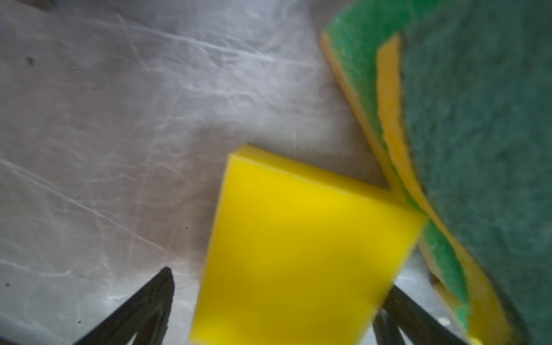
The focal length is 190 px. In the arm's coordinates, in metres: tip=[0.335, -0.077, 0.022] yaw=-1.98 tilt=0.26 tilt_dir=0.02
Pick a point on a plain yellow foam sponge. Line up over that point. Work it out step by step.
Plain yellow foam sponge: pixel (305, 293)
Where the gripper would land: (267, 280)
Error right in the picture ≈ 0.017 m
Error up in the picture ≈ 0.009 m, after correcting for the viewing angle (in raw pixels, the point is below the landing spot)
Picture right, in the arm's axes = (cos(yaw), sin(yaw)) = (cos(-1.98), sin(-1.98)) = (-0.398, -0.917)
Picture up, in the arm's axes = (-sin(yaw), cos(yaw)) = (0.917, -0.398)
Move = error right · picture right + error up · picture up = 0.017 · (-0.398, -0.917) + 0.009 · (0.917, -0.398) = (0.001, -0.019) m
Goal = tip + move = (0.335, -0.077) + (0.001, -0.019) = (0.336, -0.096) m
Length of the move = √(0.001² + (-0.019)²) = 0.019 m
Lined up before moving (within 0.02 m)? 0.019 < 0.02, so yes
